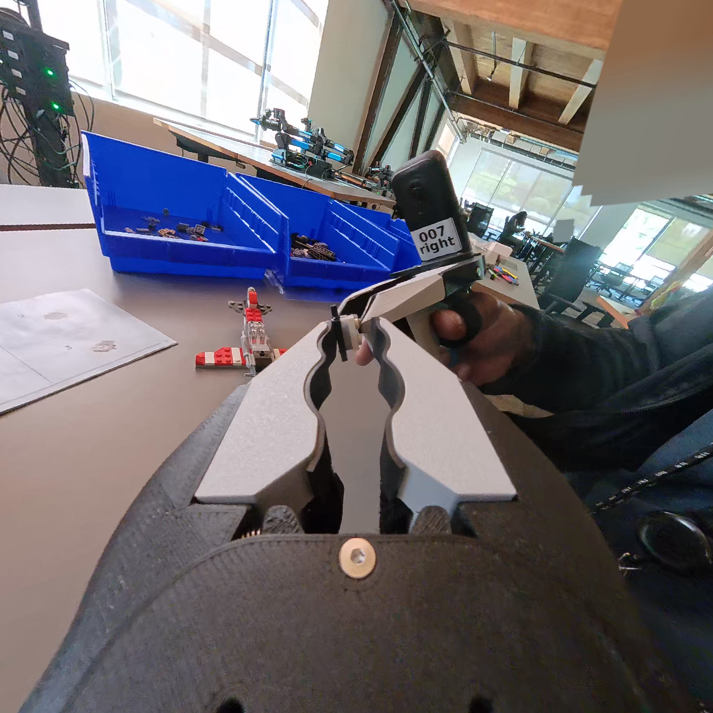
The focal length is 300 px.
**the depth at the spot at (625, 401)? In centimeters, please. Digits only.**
27.8

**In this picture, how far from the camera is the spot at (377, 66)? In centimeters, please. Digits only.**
460.3

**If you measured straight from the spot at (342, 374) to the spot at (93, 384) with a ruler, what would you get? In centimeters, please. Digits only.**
21.7

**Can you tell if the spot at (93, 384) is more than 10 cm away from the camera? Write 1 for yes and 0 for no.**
1

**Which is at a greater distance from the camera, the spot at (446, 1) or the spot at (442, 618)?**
spot at (446, 1)

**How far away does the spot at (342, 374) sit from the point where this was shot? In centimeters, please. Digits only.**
34.0

